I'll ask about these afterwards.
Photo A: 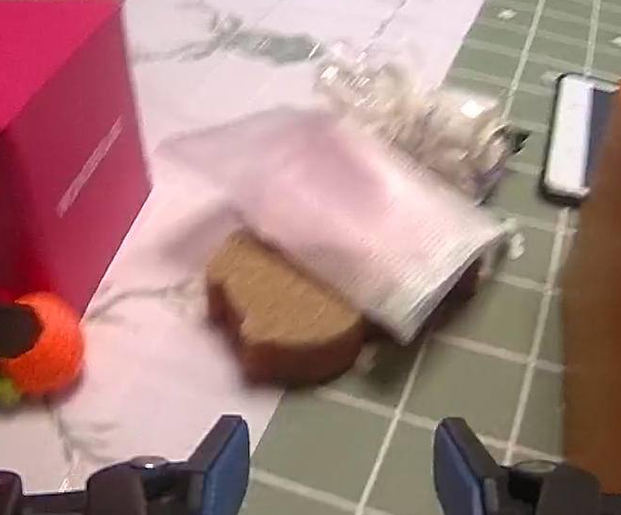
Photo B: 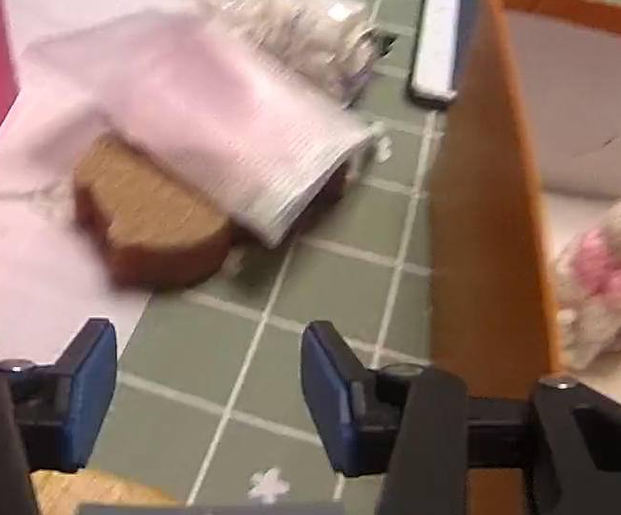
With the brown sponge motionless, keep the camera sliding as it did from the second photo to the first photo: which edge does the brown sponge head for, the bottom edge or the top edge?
The bottom edge
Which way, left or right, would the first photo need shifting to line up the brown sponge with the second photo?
Left
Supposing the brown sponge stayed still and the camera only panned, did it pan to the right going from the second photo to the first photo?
No
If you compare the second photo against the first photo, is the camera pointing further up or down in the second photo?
Down
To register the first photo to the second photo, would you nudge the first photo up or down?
Up
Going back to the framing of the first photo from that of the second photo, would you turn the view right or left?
Left
